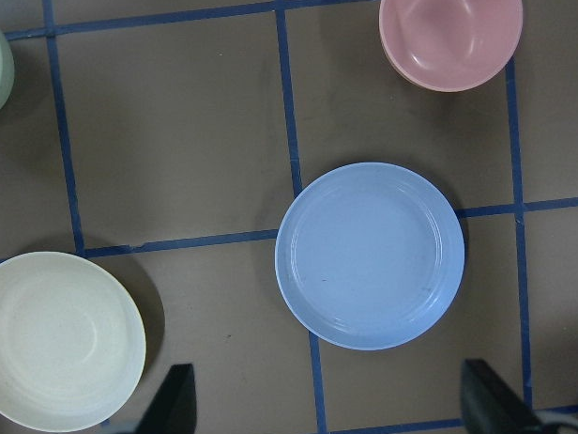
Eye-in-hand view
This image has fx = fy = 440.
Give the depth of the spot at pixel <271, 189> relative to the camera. 48.0 centimetres
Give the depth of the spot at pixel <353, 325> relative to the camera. 48.5 centimetres
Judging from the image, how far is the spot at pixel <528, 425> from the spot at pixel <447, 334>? 41.0 centimetres
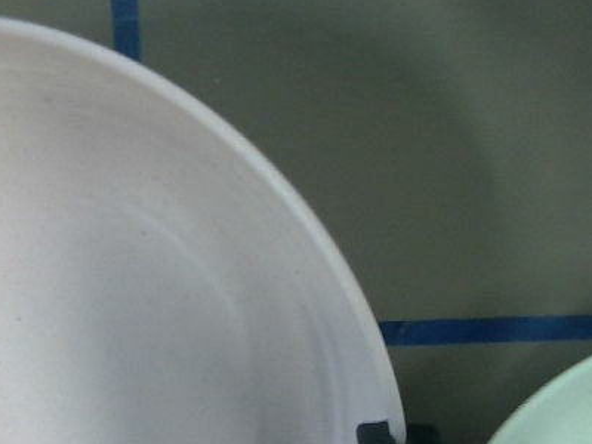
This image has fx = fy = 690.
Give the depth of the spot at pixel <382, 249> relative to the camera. 27.5 centimetres
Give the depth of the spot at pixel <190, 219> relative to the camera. 19.9 centimetres
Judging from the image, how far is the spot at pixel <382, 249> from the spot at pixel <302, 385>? 9.6 centimetres
